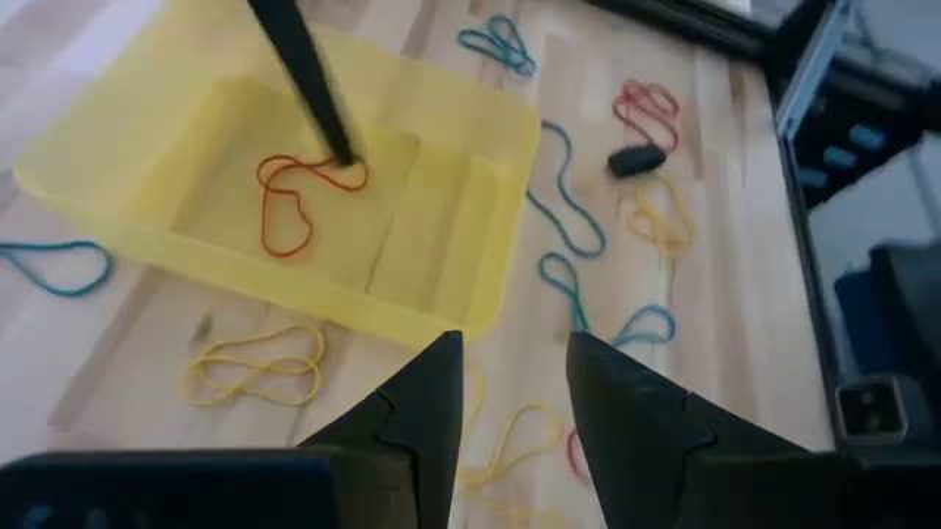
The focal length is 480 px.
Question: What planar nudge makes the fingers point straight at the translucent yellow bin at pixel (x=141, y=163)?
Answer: Left: 23.1 centimeters and up: 1.4 centimeters.

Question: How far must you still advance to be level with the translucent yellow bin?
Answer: 21.9 centimeters.

